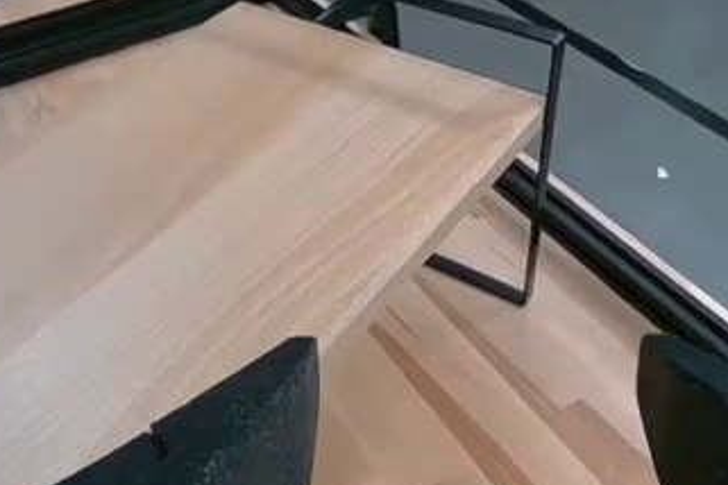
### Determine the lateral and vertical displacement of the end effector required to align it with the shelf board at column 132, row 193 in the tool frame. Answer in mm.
131 mm left; 34 mm down

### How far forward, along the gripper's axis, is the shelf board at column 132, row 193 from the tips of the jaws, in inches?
7.7 in

